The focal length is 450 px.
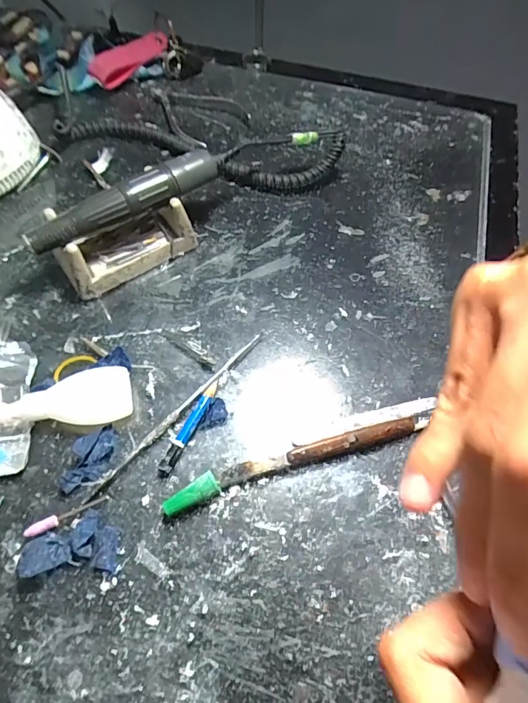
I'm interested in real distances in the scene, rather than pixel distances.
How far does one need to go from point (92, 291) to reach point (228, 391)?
128mm

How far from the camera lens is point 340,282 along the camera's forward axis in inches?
13.73

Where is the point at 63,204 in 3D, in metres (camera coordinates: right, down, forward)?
(-0.172, -0.126, 0.385)

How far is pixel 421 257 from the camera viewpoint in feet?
1.20

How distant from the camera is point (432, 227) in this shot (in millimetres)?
380

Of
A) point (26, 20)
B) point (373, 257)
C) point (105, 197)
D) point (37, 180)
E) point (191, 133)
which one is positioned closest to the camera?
point (105, 197)

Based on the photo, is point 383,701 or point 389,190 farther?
point 389,190

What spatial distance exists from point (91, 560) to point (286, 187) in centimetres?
32.0

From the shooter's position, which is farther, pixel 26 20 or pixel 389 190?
pixel 26 20

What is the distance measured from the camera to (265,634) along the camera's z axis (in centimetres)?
23.4

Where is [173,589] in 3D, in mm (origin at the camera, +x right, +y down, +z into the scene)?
(-49, 128, 242)

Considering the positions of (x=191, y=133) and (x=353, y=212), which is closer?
(x=353, y=212)

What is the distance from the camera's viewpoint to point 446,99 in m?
0.47

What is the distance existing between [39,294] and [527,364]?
1.082ft

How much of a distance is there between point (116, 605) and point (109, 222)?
0.24 m

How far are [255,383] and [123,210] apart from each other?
15.5 centimetres

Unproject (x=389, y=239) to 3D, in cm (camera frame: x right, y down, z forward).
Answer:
(10.5, -9.4, 37.4)

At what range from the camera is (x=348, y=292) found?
0.34 m

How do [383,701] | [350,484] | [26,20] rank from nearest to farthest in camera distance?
[383,701] → [350,484] → [26,20]

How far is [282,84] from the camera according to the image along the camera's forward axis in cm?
47.6

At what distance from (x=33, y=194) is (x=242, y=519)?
32.8 centimetres

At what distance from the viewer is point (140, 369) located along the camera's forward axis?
305mm

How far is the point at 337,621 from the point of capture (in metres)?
0.24
